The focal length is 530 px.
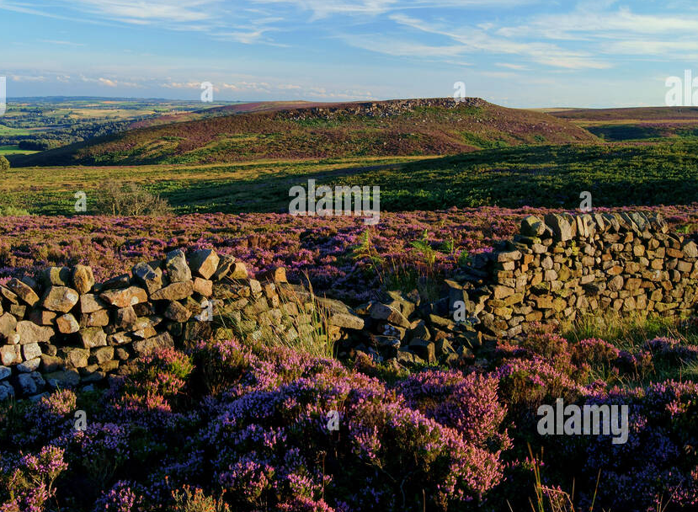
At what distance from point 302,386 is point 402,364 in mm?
2329

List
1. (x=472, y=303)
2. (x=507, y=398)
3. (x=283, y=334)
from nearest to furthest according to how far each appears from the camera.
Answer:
(x=507, y=398), (x=283, y=334), (x=472, y=303)

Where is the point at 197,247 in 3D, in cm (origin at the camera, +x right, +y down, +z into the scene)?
(-444, -27, 1533)

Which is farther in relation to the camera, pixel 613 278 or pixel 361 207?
pixel 361 207

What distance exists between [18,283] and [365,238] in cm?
980

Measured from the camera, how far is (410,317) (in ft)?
26.9

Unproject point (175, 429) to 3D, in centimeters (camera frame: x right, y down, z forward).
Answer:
(-158, 156, 480)

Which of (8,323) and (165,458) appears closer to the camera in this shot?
(165,458)

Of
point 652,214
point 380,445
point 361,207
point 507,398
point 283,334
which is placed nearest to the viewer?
point 380,445

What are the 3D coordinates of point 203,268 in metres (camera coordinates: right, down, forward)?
(-1.90, 0.15, 6.85)

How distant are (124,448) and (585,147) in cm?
6038

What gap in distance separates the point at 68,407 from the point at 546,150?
61.1 m

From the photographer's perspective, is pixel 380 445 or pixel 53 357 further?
pixel 53 357

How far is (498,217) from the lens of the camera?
70.6ft

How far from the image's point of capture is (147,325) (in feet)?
20.8

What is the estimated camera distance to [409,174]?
169 ft

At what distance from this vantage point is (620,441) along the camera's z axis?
457 centimetres

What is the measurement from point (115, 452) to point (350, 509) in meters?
2.01

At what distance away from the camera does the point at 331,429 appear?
4537 mm

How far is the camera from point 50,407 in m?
4.90

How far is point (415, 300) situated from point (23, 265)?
9.66 m

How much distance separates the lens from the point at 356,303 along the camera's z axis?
9418 mm

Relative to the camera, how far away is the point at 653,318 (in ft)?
32.6
